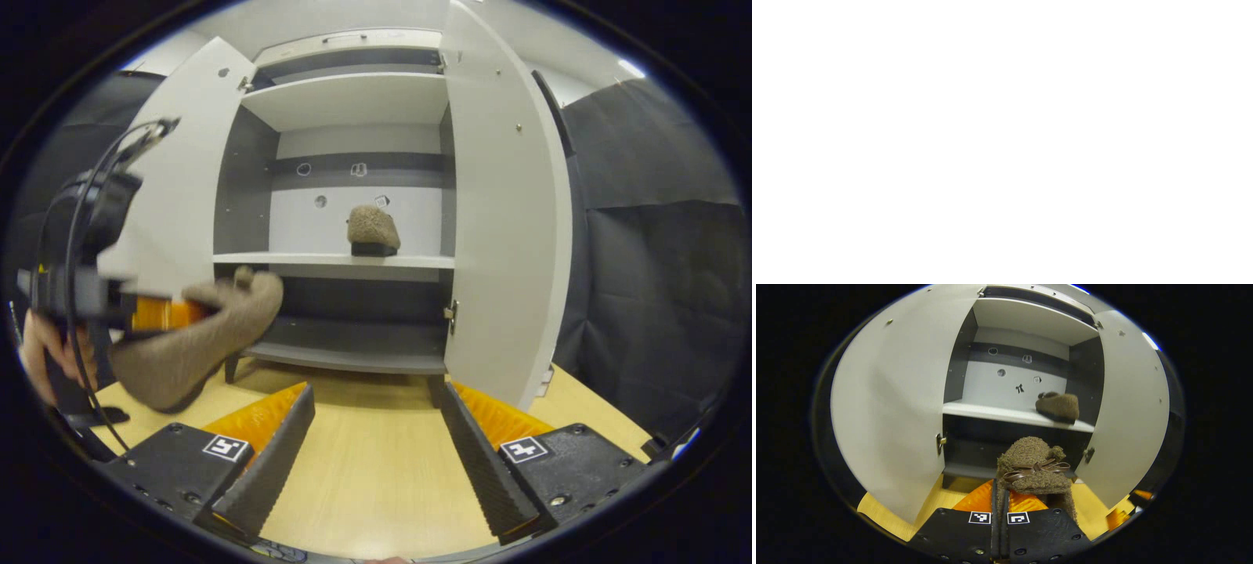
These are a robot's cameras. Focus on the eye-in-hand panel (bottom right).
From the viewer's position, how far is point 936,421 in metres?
0.265

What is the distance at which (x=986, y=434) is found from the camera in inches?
23.37

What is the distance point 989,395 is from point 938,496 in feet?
1.701

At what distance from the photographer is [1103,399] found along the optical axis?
11.41 inches

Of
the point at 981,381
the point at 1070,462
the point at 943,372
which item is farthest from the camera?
the point at 981,381

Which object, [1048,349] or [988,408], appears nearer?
[988,408]

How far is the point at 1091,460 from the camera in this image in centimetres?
31.6

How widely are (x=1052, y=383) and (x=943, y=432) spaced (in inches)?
21.20

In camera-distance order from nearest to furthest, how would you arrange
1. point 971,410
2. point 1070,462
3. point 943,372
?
point 943,372 → point 971,410 → point 1070,462

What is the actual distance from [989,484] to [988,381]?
0.512 meters

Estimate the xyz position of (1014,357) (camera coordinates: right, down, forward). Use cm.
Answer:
(4.9, -35.7, 48.8)

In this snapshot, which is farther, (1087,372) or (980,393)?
(980,393)

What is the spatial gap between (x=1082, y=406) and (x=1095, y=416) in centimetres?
10.4

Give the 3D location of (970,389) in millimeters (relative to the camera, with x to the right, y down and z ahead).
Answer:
(-156, -194, 540)

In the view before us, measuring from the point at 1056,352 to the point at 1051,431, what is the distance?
1.535 feet

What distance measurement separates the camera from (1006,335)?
0.432m

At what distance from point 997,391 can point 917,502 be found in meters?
0.552

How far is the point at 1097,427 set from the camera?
31.2cm

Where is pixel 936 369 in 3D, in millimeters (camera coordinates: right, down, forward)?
(-141, -136, 209)

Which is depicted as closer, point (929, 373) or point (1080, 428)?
point (929, 373)

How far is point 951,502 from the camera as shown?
1.020 feet

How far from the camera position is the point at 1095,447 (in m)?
0.309

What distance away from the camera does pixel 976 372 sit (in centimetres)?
50.8
